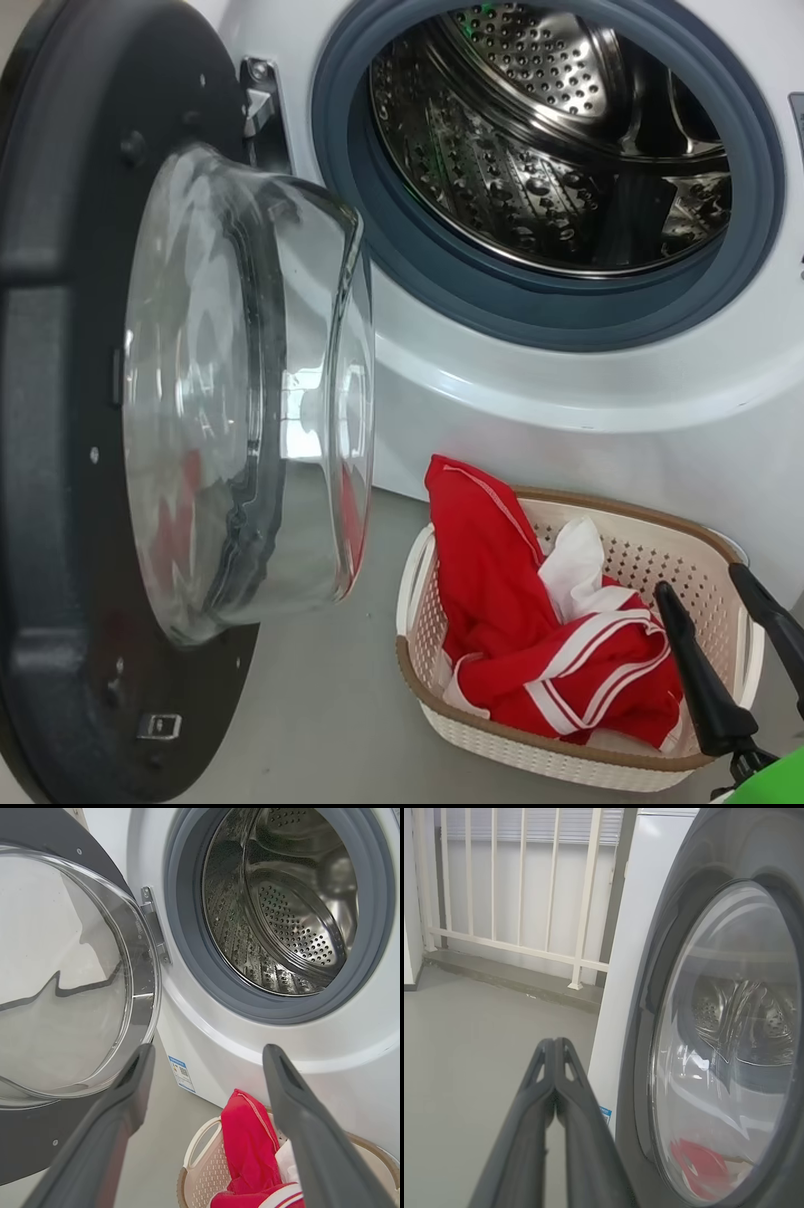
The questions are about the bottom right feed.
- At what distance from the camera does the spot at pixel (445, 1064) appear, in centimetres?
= 79
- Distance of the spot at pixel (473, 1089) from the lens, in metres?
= 0.73
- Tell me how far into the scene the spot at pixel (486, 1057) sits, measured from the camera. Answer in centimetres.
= 88
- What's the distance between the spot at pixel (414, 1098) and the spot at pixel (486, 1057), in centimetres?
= 27
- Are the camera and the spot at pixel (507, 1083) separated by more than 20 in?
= Yep.
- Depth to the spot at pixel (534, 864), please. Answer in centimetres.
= 127
